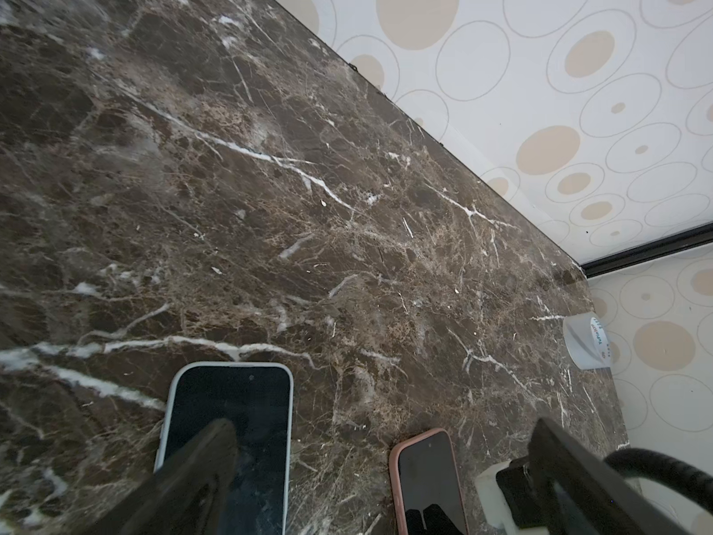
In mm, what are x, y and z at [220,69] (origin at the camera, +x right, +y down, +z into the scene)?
(-123, -170, 285)

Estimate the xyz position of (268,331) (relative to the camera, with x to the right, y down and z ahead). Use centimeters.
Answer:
(-6.6, 4.6, 23.5)

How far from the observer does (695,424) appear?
54.6cm

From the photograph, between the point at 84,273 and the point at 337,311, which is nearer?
the point at 84,273

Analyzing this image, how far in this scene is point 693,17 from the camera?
1.105 ft

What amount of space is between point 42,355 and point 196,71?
0.228m

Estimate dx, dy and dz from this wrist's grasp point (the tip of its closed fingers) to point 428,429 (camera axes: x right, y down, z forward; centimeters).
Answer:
(6.4, 9.9, 19.6)

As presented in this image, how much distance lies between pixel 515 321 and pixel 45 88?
54.4 cm

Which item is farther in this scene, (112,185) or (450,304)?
(450,304)

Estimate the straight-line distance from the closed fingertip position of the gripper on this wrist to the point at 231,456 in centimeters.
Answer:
4.7

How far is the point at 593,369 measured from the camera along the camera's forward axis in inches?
22.66

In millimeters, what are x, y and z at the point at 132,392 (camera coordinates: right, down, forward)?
(-126, 66, 181)

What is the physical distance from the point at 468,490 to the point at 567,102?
0.529 metres

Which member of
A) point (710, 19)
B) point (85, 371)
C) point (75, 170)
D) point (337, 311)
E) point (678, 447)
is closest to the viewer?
point (85, 371)

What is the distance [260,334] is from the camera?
0.231 meters

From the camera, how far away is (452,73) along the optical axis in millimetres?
437

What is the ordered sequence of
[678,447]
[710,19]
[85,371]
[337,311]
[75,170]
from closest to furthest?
[85,371] → [75,170] → [337,311] → [710,19] → [678,447]

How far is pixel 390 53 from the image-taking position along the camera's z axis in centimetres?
42.7

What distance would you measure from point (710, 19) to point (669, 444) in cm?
70.7

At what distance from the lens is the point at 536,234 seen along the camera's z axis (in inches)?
24.21

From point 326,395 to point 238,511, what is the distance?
8.6 cm

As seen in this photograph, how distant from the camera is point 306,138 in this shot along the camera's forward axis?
32.0 centimetres

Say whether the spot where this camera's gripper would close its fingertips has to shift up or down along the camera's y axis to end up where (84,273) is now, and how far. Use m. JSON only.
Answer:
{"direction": "up", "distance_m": 0.047}

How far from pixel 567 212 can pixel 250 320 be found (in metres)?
0.706

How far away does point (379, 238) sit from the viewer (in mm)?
335

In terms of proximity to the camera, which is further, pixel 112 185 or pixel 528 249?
pixel 528 249

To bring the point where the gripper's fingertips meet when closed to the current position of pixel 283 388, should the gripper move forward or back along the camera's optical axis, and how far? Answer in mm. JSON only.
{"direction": "forward", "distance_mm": 122}
